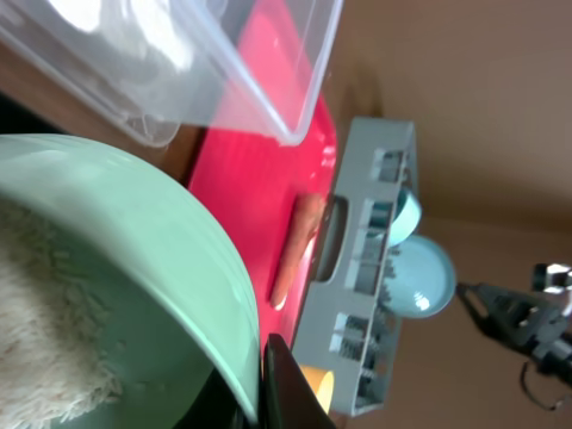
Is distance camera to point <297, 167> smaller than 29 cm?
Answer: no
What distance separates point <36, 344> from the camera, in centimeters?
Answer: It's about 10.8 cm away.
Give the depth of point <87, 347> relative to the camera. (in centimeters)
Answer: 11.7 cm or so.
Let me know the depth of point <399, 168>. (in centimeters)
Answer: Point <399, 168> sits about 64.2 cm away.
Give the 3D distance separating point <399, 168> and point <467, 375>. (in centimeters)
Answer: Roughly 69.2 cm.
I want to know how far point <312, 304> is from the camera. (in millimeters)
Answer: 591 mm.
